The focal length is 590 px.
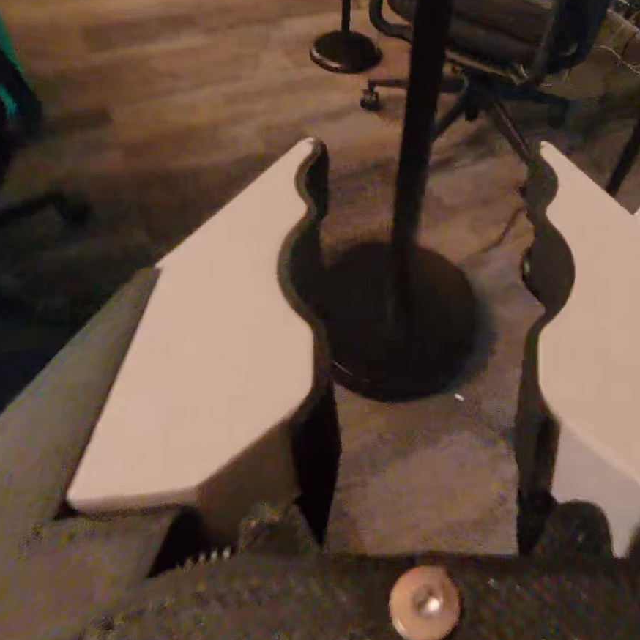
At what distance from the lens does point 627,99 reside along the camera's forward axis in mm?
1835

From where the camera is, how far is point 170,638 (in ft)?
0.188

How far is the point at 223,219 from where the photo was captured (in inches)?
4.22

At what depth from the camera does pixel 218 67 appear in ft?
6.341

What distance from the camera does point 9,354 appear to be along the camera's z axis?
1389 millimetres

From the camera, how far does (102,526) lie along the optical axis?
0.070 meters
